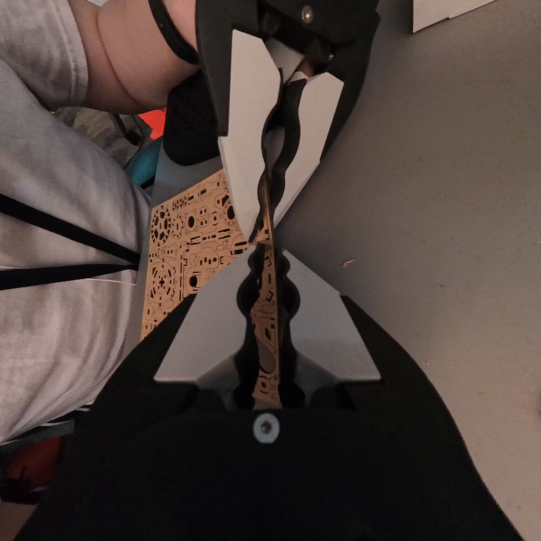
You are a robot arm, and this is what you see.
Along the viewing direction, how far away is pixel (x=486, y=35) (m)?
Pixel (x=486, y=35) sits about 0.129 metres away.

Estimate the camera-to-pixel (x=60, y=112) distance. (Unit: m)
2.497 metres.

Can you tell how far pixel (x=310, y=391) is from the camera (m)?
Looks like 0.072 metres.

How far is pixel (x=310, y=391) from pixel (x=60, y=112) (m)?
Looks like 3.796 metres.

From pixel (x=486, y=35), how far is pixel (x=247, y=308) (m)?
About 0.202 metres.

